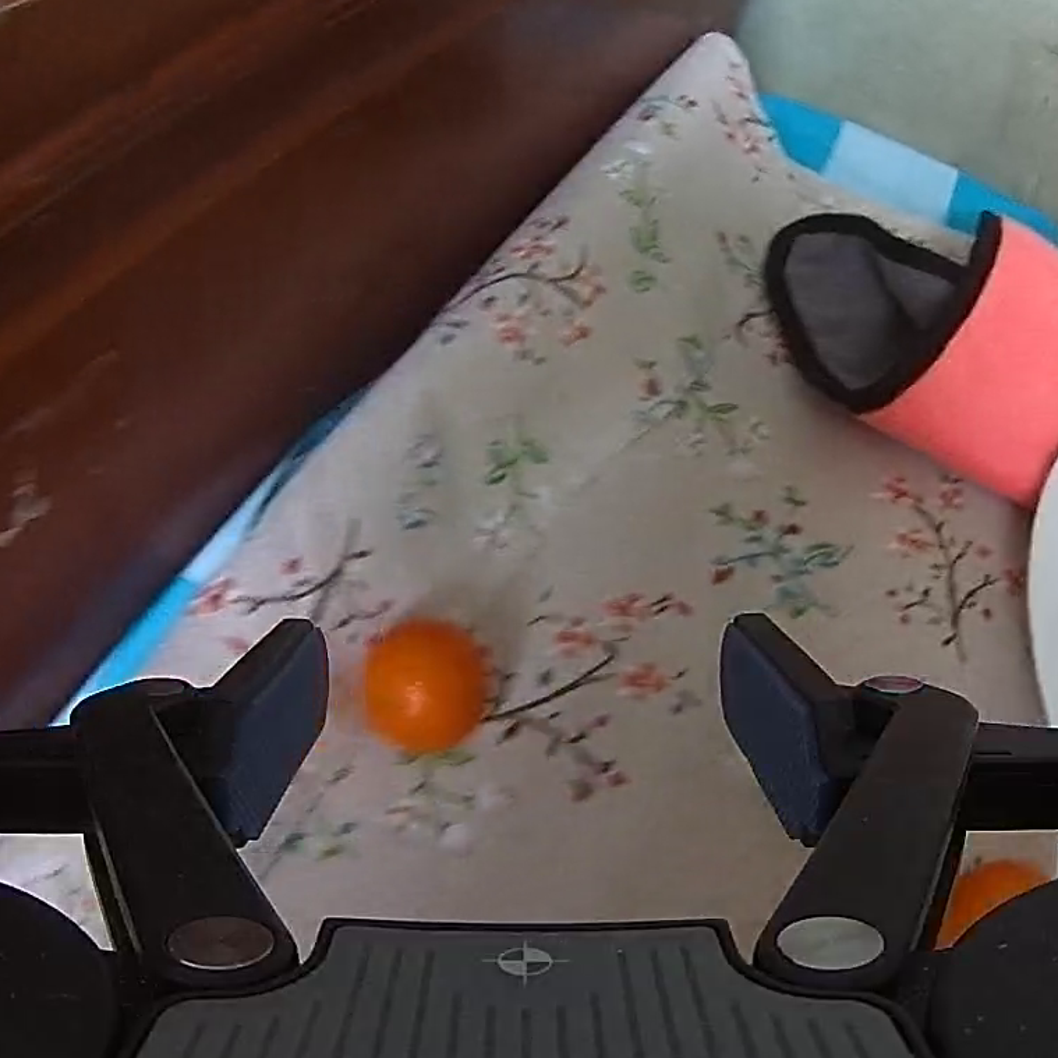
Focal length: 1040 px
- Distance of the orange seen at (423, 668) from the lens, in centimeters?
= 21.7
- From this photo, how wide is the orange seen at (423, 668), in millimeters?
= 27
